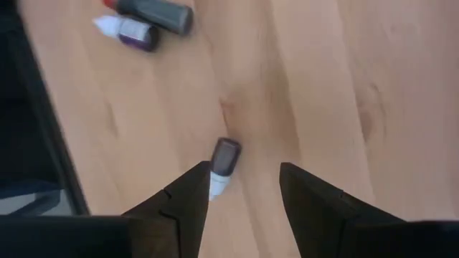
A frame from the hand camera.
1. Please report the distance between the lens and the small bottle @ [223, 164]. Measure in cm.
16.9 cm
2. what depth is the spot at pixel [310, 117] at
Measure in cm.
16.5 cm
3. Taking depth into account, what's the distance between the small bottle @ [223, 164] and the spot at pixel [230, 104] (cm)?
4.5 cm
4. How far away does the spot at pixel [373, 161] sit from the point where this was shot (cm)?
16.2 cm
5. Which one is closer to the lens, the spot at pixel [429, 197] or the spot at pixel [100, 208], in this image?
The spot at pixel [429, 197]
